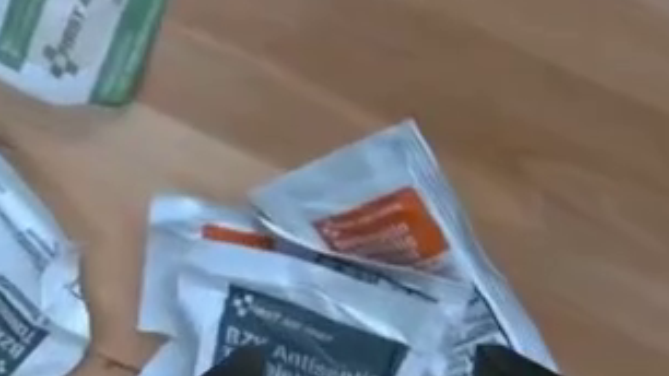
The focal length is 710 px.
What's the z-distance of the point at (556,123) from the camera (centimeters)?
12.1 cm.
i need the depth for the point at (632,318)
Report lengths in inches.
I'd estimate 5.0 in.
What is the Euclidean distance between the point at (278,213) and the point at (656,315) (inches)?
Straight line: 2.8 in.
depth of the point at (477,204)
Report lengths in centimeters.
12.7 cm from the camera.
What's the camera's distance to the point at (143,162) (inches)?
Its depth is about 5.4 in.
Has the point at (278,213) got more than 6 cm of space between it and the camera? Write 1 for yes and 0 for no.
1
